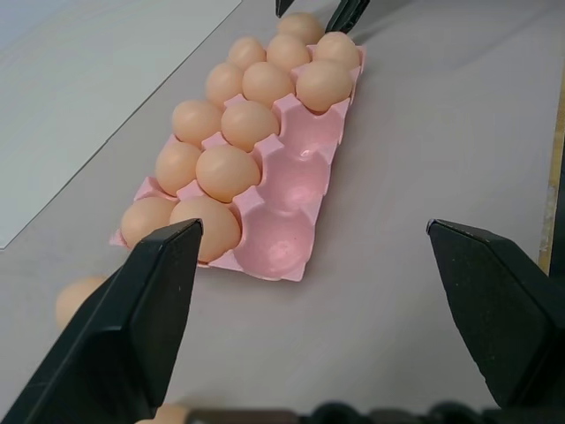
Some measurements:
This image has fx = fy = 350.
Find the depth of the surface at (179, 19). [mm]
463 millimetres
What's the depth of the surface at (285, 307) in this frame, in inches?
8.1 inches
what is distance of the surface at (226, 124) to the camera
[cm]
24.8 centimetres
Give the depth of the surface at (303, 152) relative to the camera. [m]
0.264 metres
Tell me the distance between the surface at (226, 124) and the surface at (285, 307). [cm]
13.3 centimetres
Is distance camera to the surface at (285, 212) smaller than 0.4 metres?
yep
